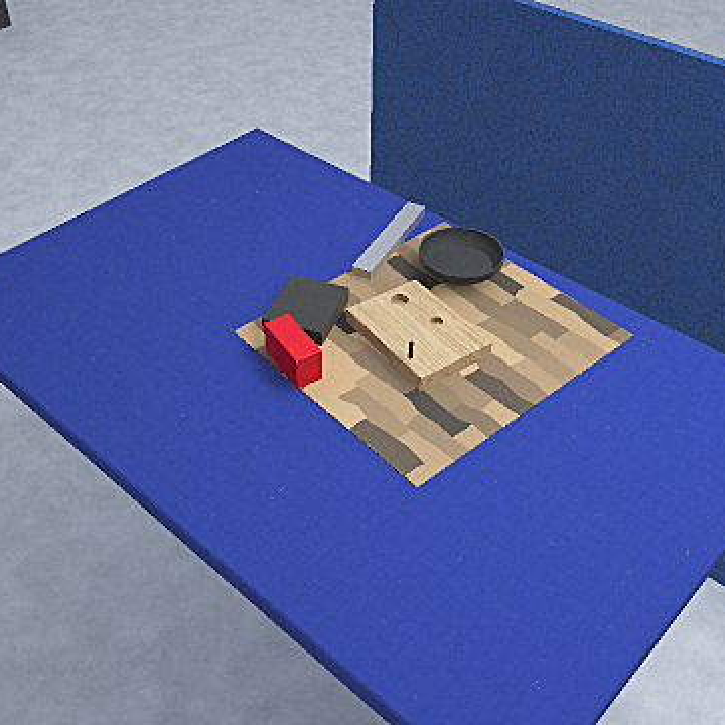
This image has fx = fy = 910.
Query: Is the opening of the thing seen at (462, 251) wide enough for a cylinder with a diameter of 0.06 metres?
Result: Yes.
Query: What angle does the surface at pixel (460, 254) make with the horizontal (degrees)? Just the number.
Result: 2
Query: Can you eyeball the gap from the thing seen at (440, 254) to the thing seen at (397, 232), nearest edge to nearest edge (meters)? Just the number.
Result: 0.04
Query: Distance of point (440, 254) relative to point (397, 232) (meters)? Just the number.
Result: 0.07
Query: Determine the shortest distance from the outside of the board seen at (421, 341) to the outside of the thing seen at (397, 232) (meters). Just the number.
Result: 0.05
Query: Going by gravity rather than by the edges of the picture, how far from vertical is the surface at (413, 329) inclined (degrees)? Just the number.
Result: 90
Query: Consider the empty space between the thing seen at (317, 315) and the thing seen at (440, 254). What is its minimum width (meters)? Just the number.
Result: 0.10
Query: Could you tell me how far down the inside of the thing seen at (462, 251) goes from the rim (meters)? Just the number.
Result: 0.02
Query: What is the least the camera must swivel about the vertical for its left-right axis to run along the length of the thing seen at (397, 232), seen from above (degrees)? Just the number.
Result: 63
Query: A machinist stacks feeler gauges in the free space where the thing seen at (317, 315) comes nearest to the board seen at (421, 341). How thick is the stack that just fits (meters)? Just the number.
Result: 0.01
